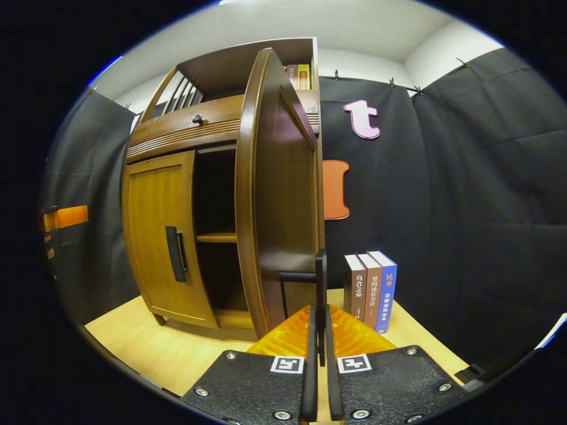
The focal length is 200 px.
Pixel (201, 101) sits 823 millimetres from the camera.
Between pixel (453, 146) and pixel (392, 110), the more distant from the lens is pixel (392, 110).
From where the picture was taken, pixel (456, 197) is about 625 millimetres away.
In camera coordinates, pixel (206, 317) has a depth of 435 millimetres.
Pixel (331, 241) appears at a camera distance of 953 millimetres.
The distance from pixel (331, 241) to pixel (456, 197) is 704 millimetres.
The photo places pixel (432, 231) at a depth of 801 millimetres.
